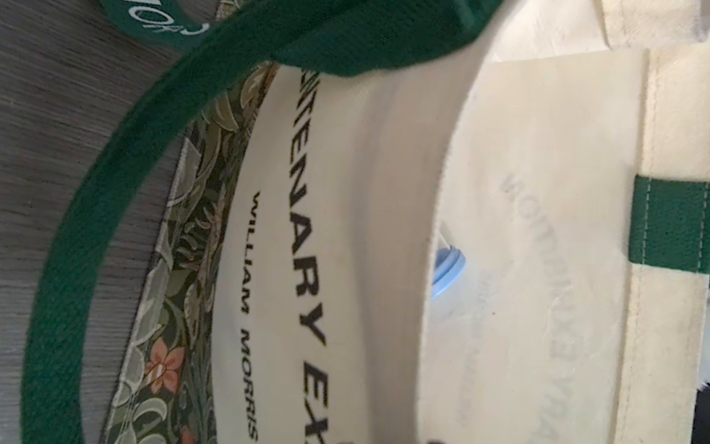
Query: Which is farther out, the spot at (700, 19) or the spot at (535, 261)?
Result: The spot at (535, 261).
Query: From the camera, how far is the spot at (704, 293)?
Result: About 223 millimetres.
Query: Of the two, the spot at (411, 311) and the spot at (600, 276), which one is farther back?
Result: The spot at (600, 276).
